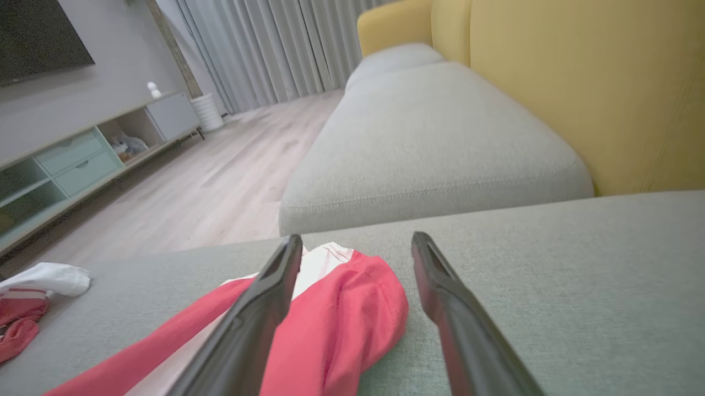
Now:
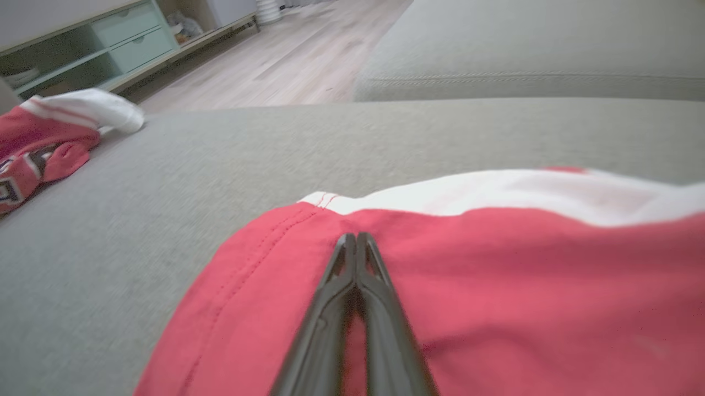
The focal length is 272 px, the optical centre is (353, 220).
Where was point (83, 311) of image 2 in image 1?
out of view
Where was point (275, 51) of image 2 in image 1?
[220, 157]
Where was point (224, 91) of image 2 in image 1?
[172, 201]
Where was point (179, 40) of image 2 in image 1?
[124, 159]
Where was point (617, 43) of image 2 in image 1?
[460, 161]
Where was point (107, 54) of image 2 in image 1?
[50, 182]
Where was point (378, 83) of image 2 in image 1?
[297, 210]
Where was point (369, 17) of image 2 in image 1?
[302, 118]
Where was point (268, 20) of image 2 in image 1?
[212, 128]
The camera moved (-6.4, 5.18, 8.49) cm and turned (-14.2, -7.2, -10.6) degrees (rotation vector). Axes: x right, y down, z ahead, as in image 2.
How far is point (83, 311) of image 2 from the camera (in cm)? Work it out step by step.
Match in image 1: out of view, so can't triangulate
Depth by eye ≈ 14.0 cm
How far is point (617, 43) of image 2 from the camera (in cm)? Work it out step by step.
Match in image 1: (460, 161)
Lens distortion: too large to triangulate
Depth by eye ≈ 31.3 cm
